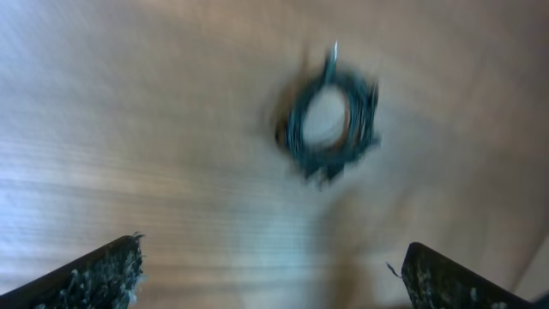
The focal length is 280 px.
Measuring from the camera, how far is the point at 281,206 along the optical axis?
32.0 cm

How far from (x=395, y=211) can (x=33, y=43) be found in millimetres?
441

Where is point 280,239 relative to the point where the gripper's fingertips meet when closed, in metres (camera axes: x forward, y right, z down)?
(0.240, 0.008, 0.067)

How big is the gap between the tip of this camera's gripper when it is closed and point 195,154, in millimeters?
182

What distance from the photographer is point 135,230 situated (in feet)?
0.846

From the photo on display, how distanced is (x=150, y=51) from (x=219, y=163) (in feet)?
0.370

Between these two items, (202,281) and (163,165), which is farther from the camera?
(202,281)

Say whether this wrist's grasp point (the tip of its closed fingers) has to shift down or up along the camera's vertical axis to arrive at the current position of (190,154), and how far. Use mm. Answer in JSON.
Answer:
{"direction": "up", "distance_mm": 34}

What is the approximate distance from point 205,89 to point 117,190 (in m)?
0.116

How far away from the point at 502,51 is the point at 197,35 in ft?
1.420

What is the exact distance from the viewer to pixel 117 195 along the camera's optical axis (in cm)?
24.1

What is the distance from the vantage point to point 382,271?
452mm

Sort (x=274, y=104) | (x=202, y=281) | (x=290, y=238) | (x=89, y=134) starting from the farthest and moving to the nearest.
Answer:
1. (x=290, y=238)
2. (x=202, y=281)
3. (x=274, y=104)
4. (x=89, y=134)

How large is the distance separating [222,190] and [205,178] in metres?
0.023

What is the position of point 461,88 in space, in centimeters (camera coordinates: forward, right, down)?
(38.7, 26.2, -9.3)

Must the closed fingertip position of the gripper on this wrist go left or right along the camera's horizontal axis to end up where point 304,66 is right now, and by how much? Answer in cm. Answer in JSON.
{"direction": "right", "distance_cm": 3.1}

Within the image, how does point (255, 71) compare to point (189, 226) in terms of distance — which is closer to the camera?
point (255, 71)

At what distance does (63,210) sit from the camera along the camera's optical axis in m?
0.227

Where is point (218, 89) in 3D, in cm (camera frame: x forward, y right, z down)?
(24.8, -5.0, -5.8)

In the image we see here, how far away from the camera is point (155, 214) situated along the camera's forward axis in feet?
0.854

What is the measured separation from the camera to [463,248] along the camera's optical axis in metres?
0.547

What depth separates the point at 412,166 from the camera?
39.5 cm

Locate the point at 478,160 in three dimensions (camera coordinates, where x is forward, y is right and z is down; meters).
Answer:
(0.464, 0.343, 0.010)

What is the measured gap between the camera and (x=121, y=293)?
0.279 feet

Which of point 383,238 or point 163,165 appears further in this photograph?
point 383,238

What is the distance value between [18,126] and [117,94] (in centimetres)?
6.9

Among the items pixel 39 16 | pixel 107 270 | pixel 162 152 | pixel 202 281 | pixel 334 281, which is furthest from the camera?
pixel 334 281
